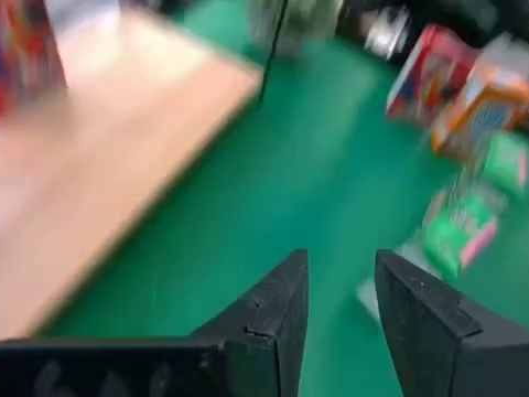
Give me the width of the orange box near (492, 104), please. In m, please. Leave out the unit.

0.075

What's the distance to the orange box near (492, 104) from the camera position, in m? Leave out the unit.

0.452

